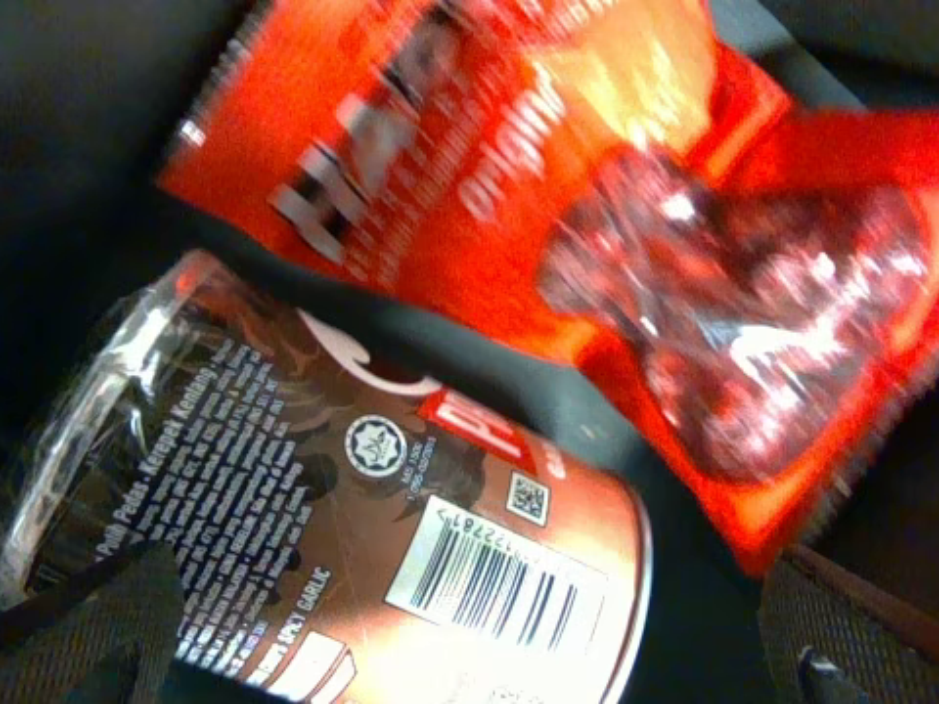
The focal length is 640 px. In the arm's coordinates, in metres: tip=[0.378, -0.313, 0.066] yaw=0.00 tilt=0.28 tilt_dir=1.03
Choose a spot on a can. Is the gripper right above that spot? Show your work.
Can: pixel (411, 556)
Where the gripper would land: (450, 538)
Offset right in the image ≈ -0.007 m
Offset up in the image ≈ -0.002 m
Image right, in the arm's axes = (cos(yaw), sin(yaw)) = (cos(0.00), sin(0.00)) = (1.000, 0.000)
Image up, in the arm's axes = (-sin(yaw), cos(yaw)) = (0.000, 1.000)
Move = offset right · image right + offset up · image up = -0.007 · (1.000, 0.000) + (-0.002) · (0.000, 1.000) = (-0.007, -0.002) m
New position = tip + move = (0.378, -0.313) + (-0.007, -0.002) = (0.371, -0.315) m
Length of the move = √((-0.007)² + (-0.002)²) = 0.007 m
Lined up (within 0.02 m)? 0.007 < 0.02, so yes
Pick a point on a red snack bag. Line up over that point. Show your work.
Red snack bag: pixel (529, 163)
Where the gripper would land: (450, 538)
Offset right in the image ≈ 0.014 m
Offset up in the image ≈ 0.062 m
Image right, in the arm's axes = (cos(yaw), sin(yaw)) = (cos(0.00), sin(0.00)) = (1.000, 0.000)
Image up, in the arm's axes = (-sin(yaw), cos(yaw)) = (0.000, 1.000)
Move = offset right · image right + offset up · image up = 0.014 · (1.000, 0.000) + 0.062 · (0.000, 1.000) = (0.014, 0.062) m
New position = tip + move = (0.378, -0.313) + (0.014, 0.062) = (0.392, -0.251) m
Length of the move = √(0.014² + 0.062²) = 0.064 m
Lined up before the move (within 0.02 m)? 0.064 ≥ 0.02, so no
